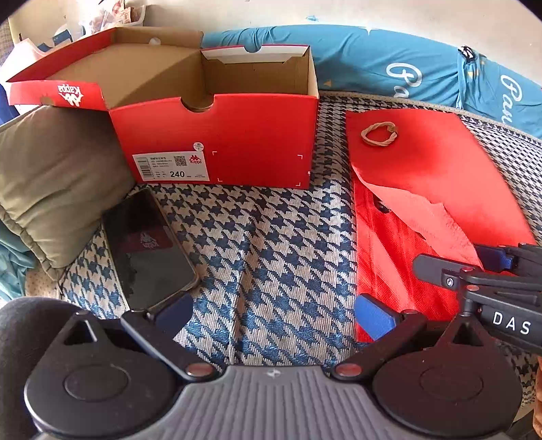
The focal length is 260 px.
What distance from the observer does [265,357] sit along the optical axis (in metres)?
0.173

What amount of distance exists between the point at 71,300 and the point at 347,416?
30.3 cm

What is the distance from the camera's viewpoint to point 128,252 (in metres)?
0.232

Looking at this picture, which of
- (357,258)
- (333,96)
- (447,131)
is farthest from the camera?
(333,96)

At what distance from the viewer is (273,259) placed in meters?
0.230

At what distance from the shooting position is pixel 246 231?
9.79 inches

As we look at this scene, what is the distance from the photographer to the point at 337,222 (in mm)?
250

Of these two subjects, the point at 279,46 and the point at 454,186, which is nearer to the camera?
the point at 454,186

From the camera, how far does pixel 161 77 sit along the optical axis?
32.8 centimetres

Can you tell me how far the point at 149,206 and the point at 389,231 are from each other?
266mm

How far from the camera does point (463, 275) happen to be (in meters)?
0.111

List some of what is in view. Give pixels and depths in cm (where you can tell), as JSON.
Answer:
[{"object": "twisted rubber band", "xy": [379, 134]}, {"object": "phone", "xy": [148, 251], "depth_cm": 23.3}, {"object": "grey-green cushion", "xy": [53, 182]}, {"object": "open red Kappa shoe box", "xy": [216, 135], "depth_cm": 25.4}, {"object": "red shopping bag", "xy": [441, 176], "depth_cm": 25.9}]

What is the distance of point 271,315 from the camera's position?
7.63 inches

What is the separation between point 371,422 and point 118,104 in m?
0.347

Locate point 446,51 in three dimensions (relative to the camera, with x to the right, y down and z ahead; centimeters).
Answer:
(39.3, -39.0, 37.2)

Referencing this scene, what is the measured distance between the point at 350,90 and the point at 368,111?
0.407ft

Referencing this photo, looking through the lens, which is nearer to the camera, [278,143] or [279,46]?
[278,143]

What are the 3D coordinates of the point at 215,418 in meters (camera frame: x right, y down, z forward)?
(-0.012, 0.041, 0.040)
